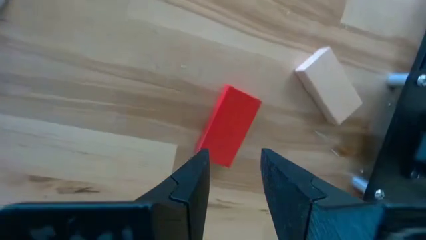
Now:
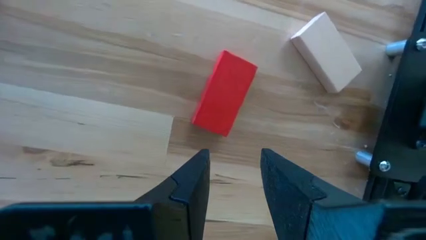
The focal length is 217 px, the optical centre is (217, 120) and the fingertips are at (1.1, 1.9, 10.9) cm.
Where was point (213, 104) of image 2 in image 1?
[217, 135]
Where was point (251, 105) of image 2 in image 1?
[254, 134]
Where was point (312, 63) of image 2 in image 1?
[315, 96]
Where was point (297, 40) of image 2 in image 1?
[301, 74]
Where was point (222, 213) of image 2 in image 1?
[222, 235]
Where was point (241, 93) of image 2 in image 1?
[245, 126]
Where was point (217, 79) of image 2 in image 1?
[222, 112]
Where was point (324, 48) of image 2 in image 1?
[327, 82]
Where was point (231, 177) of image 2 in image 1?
[231, 201]
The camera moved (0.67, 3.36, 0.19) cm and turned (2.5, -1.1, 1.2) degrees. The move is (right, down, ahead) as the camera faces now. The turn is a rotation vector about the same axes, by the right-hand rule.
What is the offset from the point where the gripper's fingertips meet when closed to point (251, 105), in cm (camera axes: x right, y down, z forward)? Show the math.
Match in image 1: (254, 134)
Lens distortion: small
Without the rotation = (254, 134) rotated by (-2.5, 1.1, -1.2) degrees = (259, 143)
Parallax in y = 143 - 105 = 38 px
Pixels from centre = 143 - 120 = 23 px
Depth = (focal length × move down - pixels from centre × move ahead) / parallax = (217 × 3.36 - 23 × 0.19) / 38 = (729.12 - 4.37) / 38 = 724.75 / 38 = 19.1 cm
Right of the camera = (x - centre x) × depth / focal length = (251 - 217) × 19.1 / 217 = 3.0 cm
Down from the camera = (y - centre y) × depth / focal length = (105 - 120) × 19.1 / 217 = -1.3 cm
Offset = (right, down, depth) - fingertips = (3.0, -1.3, 19.1) - (1.1, 1.9, 10.9) = (1.9, -3.2, 8.2) cm
Would the fingertips close on that exact spot? no
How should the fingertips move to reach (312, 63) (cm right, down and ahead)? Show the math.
Match in image 1: (315, 96)
Lens distortion: small
Without the rotation = (315, 96) rotated by (-2.5, 1.1, -1.2) degrees = (319, 103)
Parallax in y = 103 - 63 = 40 px
Pixels from centre = 103 - 120 = -17 px
Depth = (focal length × move down - pixels from centre × move ahead) / parallax = (217 × 3.36 - (-17) × 0.19) / 40 = (729.12 - (-3.23)) / 40 = 732.35 / 40 = 18.3 cm
Right of the camera = (x - centre x) × depth / focal length = (312 - 217) × 18.3 / 217 = 8.0 cm
Down from the camera = (y - centre y) × depth / focal length = (63 - 120) × 18.3 / 217 = -4.8 cm
Offset = (right, down, depth) - fingertips = (8.0, -4.8, 18.3) - (1.1, 1.9, 10.9) = (6.9, -6.7, 7.4) cm
Would the fingertips close on that exact spot? no
